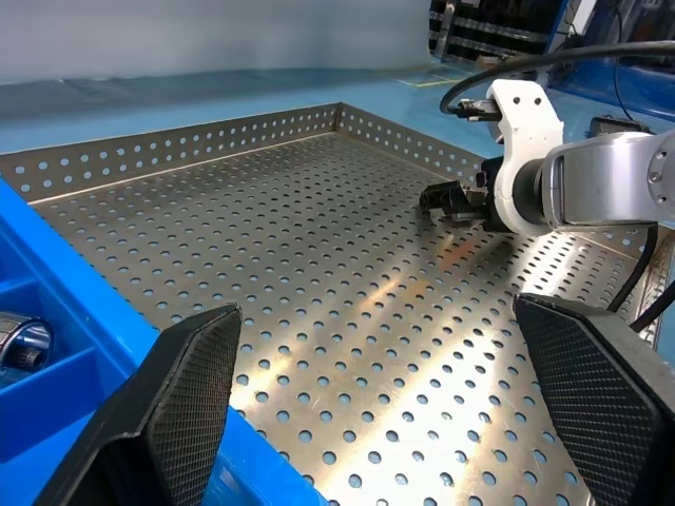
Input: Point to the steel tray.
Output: (212,158)
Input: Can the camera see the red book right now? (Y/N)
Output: N
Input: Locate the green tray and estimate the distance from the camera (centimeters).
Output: I don't see any green tray in this image.
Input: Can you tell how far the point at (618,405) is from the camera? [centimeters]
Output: Approximately 6.7 cm
